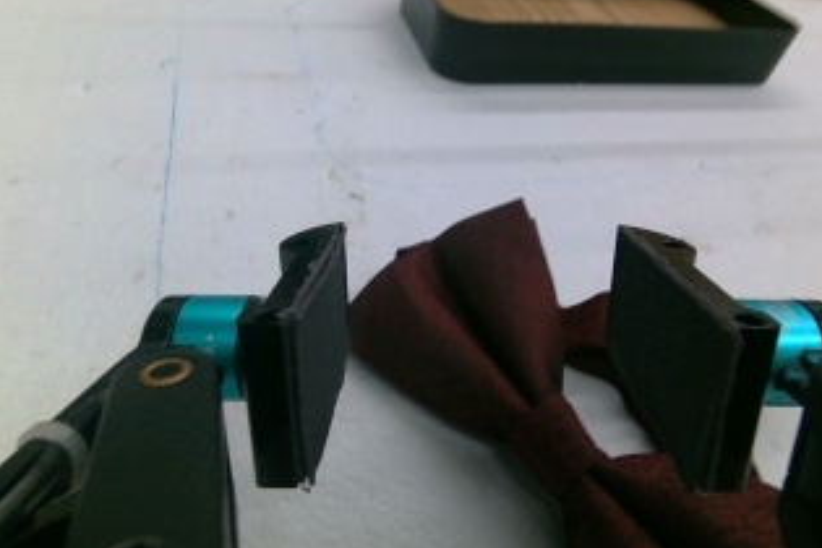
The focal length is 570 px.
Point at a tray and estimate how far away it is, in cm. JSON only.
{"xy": [546, 1], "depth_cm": 32.9}
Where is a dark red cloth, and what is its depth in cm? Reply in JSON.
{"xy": [465, 332], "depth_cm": 13.4}
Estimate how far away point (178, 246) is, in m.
0.17
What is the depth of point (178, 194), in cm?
18.3
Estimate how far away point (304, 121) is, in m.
0.22
